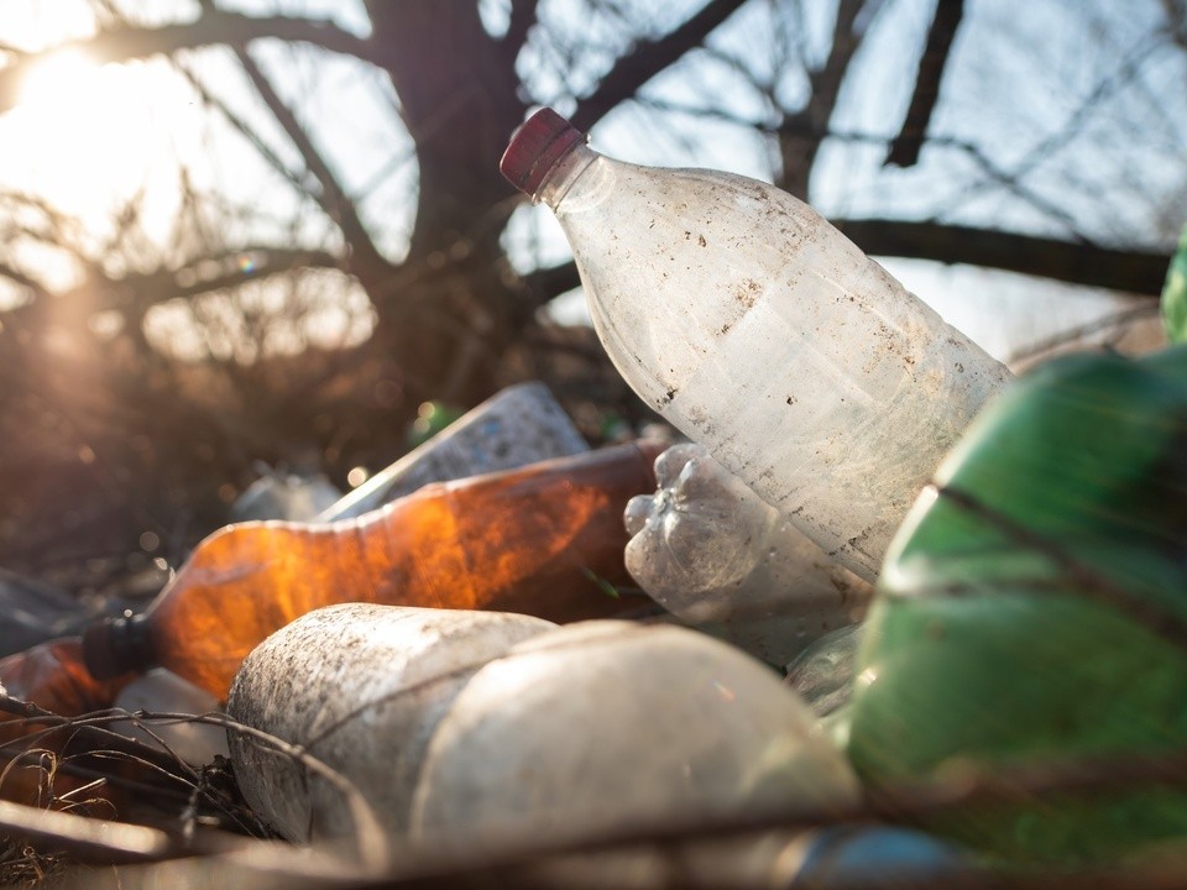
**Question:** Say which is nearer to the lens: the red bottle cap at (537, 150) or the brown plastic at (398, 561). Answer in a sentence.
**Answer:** The red bottle cap is the nearer one.

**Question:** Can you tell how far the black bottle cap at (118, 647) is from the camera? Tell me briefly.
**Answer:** About 0.528 m.

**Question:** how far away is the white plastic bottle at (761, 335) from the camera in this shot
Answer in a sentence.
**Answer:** That's 0.457 m.

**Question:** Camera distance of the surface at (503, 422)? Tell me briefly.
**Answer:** Depth: 0.676 m.

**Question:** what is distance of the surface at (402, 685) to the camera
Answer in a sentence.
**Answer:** I'd estimate 0.348 m.

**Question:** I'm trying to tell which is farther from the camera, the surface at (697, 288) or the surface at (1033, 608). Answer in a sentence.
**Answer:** It's the surface at (697, 288).

